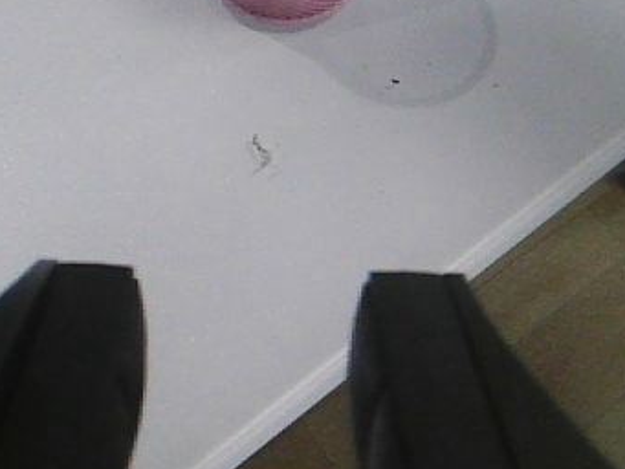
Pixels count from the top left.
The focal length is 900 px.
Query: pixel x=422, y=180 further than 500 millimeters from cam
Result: no
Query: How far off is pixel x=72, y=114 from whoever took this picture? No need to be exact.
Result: 414 millimeters
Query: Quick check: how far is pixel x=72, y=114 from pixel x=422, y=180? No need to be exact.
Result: 166 millimeters
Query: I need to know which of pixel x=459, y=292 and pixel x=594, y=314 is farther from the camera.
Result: pixel x=594, y=314
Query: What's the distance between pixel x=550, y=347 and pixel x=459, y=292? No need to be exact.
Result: 1110 millimeters
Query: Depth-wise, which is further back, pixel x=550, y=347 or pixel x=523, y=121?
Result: pixel x=550, y=347
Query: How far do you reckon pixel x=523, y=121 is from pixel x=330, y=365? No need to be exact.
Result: 149 millimeters
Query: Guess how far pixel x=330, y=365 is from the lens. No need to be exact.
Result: 378 millimeters
